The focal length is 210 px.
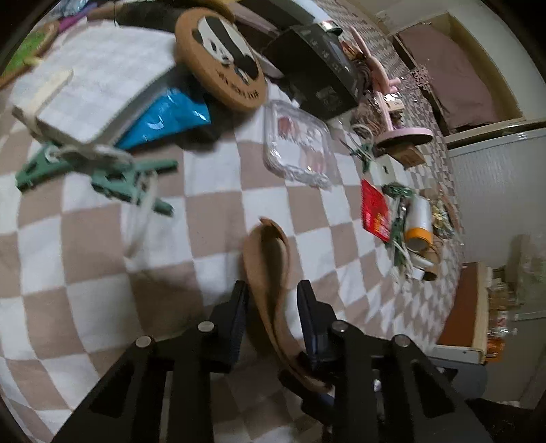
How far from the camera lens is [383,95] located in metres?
0.248

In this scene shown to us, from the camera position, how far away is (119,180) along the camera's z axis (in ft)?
0.294

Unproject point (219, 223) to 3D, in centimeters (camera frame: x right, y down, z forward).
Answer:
(-3.1, -0.6, 12.5)

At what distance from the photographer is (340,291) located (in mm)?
176

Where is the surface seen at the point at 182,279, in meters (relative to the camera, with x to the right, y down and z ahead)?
(-0.049, 0.026, 0.107)

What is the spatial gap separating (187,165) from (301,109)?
142 millimetres

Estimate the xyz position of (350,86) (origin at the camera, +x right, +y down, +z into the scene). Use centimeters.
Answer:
(7.8, -14.4, 15.6)

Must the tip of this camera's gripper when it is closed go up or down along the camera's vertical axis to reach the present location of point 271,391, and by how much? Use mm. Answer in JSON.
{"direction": "down", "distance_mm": 84}

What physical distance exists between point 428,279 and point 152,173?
413mm

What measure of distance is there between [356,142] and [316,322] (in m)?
0.246

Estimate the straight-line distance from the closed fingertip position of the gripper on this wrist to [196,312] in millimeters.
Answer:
49

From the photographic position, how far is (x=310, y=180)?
0.173 meters

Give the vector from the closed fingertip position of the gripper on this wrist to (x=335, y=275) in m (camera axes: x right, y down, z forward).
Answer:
(0.057, 0.002, 0.045)

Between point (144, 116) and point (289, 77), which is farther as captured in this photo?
point (289, 77)

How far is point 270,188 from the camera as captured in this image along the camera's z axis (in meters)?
0.151

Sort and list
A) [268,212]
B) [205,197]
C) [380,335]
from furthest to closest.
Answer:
[380,335], [268,212], [205,197]

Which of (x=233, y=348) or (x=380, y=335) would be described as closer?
(x=233, y=348)

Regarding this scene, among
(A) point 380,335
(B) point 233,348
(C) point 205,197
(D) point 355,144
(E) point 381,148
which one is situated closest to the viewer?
(B) point 233,348

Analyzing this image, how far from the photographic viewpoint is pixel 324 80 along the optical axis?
0.150m

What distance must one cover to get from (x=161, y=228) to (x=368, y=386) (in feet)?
0.390

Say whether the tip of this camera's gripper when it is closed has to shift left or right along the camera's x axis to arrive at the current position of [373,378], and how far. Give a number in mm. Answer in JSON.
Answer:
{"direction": "right", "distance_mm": 33}

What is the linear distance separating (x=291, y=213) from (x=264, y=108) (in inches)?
3.75

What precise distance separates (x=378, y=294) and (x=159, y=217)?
0.235 meters

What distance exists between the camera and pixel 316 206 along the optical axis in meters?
0.175

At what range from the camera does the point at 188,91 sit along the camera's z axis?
0.098 metres

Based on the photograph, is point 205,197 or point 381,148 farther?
point 381,148

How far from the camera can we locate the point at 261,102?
0.447ft
